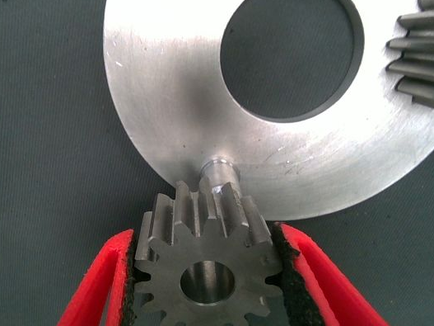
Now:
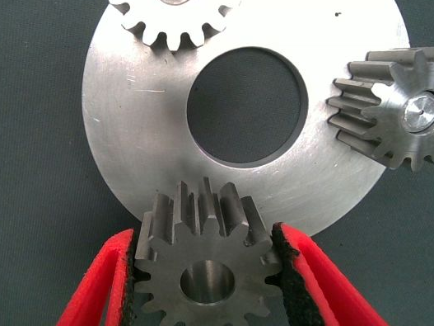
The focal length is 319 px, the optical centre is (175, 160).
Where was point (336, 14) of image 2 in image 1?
out of view
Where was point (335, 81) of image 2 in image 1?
[400, 18]
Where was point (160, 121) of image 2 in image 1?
[189, 67]
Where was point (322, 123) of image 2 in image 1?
[379, 71]
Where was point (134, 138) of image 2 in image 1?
[160, 86]
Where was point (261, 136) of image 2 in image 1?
[304, 87]
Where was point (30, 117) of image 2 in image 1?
[48, 63]
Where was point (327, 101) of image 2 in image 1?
[388, 43]
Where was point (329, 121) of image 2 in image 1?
[388, 68]
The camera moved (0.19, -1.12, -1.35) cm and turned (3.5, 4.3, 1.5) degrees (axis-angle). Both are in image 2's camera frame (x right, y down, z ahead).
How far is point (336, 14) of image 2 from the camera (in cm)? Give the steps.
Match in image 1: out of view, so can't triangulate
Depth ≈ 12.3 cm
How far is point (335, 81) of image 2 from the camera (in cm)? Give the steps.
Match in image 1: (400, 18)
Lens distortion: small
Corrected for the turn = (400, 18) rotated by (-3.5, -4.3, -1.5) degrees = (358, 42)
Parallax in y = 42 − 81 = -39 px
Pixels from centre = 42 − 160 = -118 px
Depth = (focal length × move down − pixels from centre × move ahead) ÷ parallax = (319 × (-1.12) − (-118) × (-1.35)) ÷ (-39) = (-357.28 − 159.3) ÷ (-39) = -516.58 ÷ (-39) = 13.2 cm
